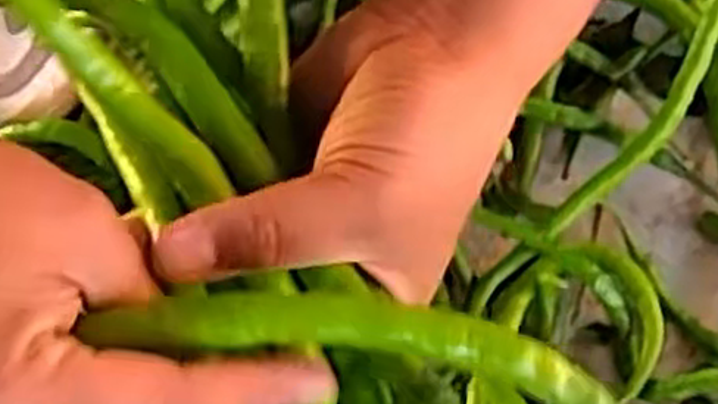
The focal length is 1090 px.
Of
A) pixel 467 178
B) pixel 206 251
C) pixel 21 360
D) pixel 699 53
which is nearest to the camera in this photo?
pixel 21 360

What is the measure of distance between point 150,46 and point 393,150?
3.10 inches

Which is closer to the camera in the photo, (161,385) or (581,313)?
(161,385)

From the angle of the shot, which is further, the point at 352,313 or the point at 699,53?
the point at 699,53

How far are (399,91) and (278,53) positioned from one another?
0.04 meters

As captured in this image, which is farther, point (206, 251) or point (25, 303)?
point (206, 251)

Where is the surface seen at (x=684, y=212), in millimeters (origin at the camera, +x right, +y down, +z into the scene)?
(163, 5, 545)

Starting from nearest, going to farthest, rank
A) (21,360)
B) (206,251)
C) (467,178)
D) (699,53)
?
(21,360)
(206,251)
(467,178)
(699,53)

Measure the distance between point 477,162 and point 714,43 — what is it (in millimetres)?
251

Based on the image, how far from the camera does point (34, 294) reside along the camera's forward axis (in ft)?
0.83

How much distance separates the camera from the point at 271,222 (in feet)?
0.93

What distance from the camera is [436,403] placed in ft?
0.94

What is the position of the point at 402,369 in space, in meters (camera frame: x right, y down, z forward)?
(0.012, 0.045, 0.292)

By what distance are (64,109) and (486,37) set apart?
0.30 m

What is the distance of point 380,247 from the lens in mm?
294

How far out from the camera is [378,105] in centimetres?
30.0

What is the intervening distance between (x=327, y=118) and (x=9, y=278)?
108mm

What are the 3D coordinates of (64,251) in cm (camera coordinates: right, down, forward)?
(-7.1, 1.2, 26.3)

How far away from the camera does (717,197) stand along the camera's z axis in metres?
0.54

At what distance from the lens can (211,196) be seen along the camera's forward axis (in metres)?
0.30

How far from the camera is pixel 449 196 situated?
0.31m

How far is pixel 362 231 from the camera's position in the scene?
0.948 ft

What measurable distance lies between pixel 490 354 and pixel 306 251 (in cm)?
5.6
